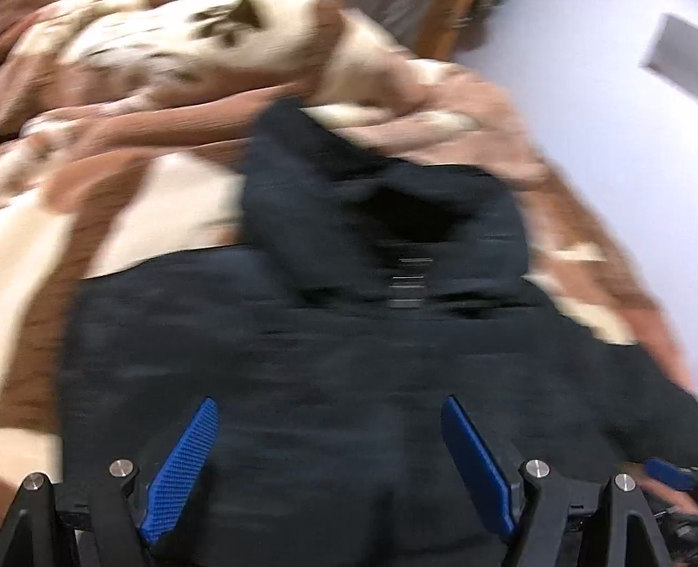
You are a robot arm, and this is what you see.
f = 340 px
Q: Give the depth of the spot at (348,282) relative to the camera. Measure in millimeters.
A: 253 mm.
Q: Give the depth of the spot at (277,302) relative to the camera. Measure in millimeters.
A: 234 mm.
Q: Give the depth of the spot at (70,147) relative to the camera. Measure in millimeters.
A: 311 mm.
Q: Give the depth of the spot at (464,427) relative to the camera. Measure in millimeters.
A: 93 mm.
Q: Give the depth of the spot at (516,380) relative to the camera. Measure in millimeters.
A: 253 mm.
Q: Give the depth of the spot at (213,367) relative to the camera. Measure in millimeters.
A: 165 mm.
